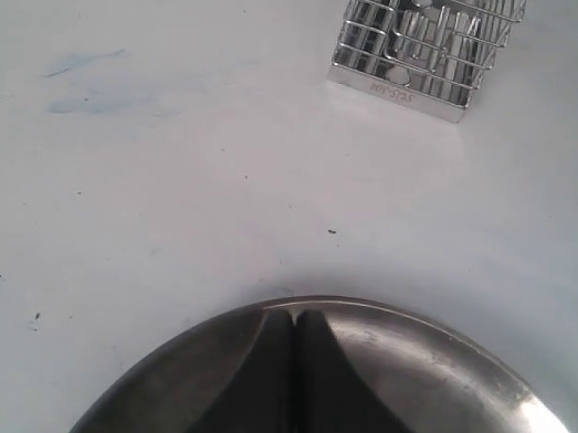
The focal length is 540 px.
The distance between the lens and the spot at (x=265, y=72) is 14.8 in.
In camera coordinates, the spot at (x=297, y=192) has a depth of 12.7 in.
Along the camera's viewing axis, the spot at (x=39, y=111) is 12.8 in out.
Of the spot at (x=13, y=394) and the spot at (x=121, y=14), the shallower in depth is the spot at (x=13, y=394).
